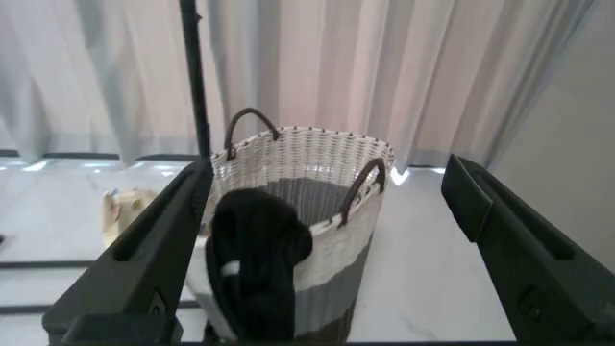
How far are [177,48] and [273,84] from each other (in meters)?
0.394

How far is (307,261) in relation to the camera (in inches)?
18.28

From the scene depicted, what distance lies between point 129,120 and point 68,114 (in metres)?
0.271

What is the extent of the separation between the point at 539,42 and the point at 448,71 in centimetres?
34.4

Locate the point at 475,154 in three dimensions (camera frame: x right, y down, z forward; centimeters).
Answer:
(80.0, -9.1, 145.2)

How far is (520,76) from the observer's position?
4.088ft

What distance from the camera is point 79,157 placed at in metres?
1.342

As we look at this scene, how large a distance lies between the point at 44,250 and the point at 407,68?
1.382 meters

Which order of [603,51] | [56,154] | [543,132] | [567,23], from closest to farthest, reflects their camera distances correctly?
[603,51]
[543,132]
[567,23]
[56,154]

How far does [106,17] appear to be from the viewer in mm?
1115

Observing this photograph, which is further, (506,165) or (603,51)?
(506,165)

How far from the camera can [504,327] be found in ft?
2.815

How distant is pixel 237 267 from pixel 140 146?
3.881 feet

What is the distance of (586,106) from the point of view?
856 mm

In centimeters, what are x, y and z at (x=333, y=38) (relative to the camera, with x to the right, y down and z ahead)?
(10.8, -49.8, 114.7)

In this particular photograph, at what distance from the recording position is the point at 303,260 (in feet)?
1.475

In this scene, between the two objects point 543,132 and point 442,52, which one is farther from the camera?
point 442,52

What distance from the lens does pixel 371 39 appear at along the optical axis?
1149 millimetres

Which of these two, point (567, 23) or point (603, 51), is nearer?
point (603, 51)

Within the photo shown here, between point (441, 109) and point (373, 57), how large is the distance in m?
0.402

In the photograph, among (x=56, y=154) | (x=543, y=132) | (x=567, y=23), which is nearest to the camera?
(x=543, y=132)

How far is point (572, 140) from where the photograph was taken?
885mm

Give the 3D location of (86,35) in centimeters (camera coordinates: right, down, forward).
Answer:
(-79.2, -50.4, 111.7)
